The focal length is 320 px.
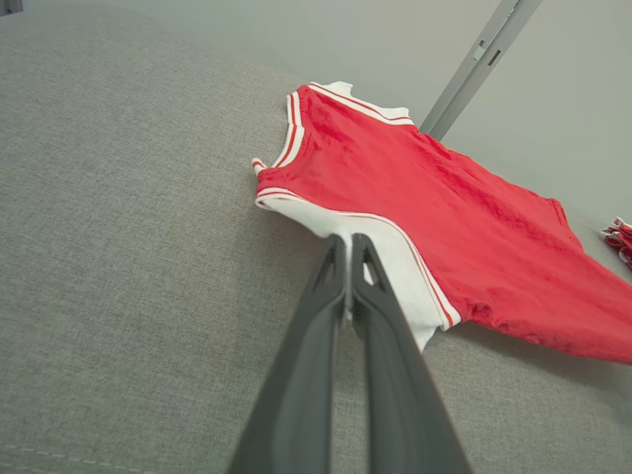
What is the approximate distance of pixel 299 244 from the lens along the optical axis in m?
0.237

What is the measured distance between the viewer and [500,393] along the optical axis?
0.226 metres

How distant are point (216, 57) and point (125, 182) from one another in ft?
0.842

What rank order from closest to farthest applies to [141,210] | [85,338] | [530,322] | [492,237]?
[85,338] → [141,210] → [530,322] → [492,237]

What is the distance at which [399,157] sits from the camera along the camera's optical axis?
1.190 ft

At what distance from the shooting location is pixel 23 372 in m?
0.145

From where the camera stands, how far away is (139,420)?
150 mm

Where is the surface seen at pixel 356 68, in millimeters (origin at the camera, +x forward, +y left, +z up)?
(718, -93, 388)

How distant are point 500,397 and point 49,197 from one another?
0.324 meters

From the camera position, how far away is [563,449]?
220 millimetres

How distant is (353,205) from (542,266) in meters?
0.203

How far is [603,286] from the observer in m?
0.291

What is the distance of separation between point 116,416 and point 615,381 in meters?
0.394

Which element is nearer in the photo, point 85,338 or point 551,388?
point 85,338

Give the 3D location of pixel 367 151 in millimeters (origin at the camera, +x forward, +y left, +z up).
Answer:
(338, -56, 92)

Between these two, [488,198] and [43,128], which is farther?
[488,198]

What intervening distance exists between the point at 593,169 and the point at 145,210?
1.080 m

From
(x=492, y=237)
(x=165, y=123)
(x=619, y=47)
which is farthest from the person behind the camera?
(x=619, y=47)

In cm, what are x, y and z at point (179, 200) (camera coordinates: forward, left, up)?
(22.4, 9.3, 2.5)

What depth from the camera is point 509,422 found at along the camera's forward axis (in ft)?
0.711

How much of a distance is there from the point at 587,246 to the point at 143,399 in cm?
56.3

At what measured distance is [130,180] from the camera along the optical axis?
219 millimetres
